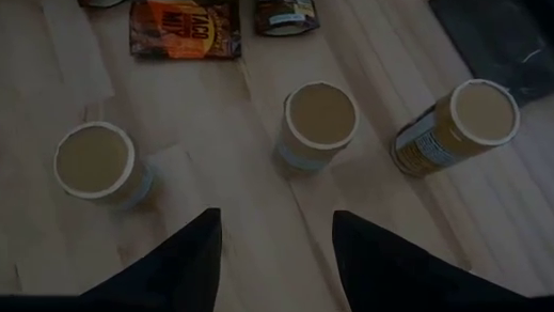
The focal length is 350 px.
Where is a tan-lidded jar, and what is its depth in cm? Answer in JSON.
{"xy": [103, 174], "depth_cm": 24.6}
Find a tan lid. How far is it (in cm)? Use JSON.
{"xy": [485, 110], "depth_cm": 27.6}
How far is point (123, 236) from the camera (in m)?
0.340
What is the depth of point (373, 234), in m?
0.084
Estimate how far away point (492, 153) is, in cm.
38.7
